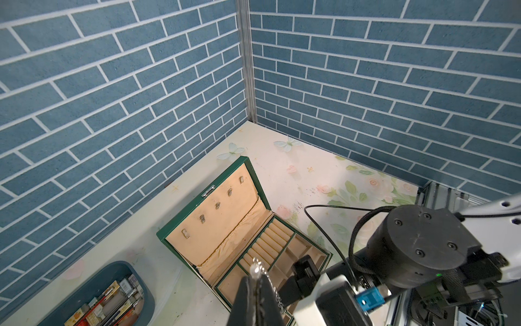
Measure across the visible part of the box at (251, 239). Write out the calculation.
Physical size ≈ 22.4 cm
Edges: (204, 282), (277, 216)
Size in pixels = √((277 − 204)² + (282 − 216)²) = 98 px
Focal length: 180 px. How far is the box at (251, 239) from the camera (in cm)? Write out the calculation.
Depth = focal length × physical size / size in pixels = 180 × 22.4 / 98 = 41.1 cm
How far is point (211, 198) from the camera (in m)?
0.388
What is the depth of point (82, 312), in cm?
41.5
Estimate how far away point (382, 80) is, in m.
0.510
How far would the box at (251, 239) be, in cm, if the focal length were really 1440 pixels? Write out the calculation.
Depth = focal length × physical size / size in pixels = 1440 × 22.4 / 98 = 329.1 cm
